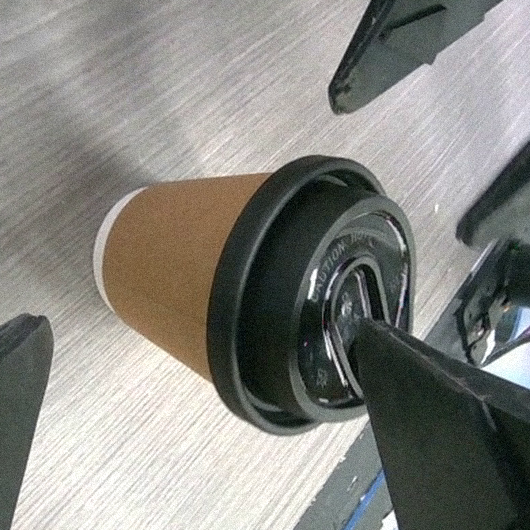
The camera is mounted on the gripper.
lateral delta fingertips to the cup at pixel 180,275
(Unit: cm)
Relative to the jaws, the side-to-side position of the cup at pixel 180,275 is 0.7 cm to the left.

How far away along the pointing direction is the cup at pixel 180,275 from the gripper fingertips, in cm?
Along the tool axis, the cup at pixel 180,275 sits beyond the tool tip by 1.5 cm.

